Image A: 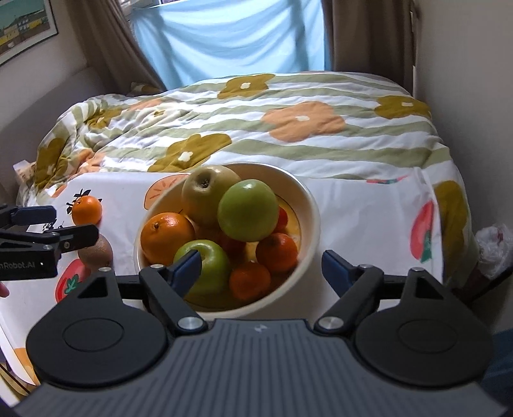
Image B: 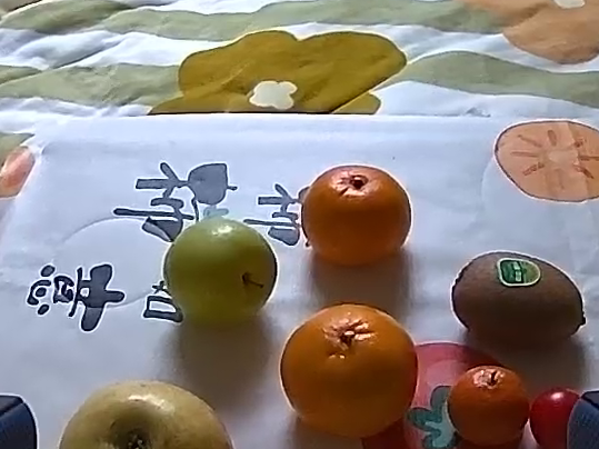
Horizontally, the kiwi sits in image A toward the left.
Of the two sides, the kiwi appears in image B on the right.
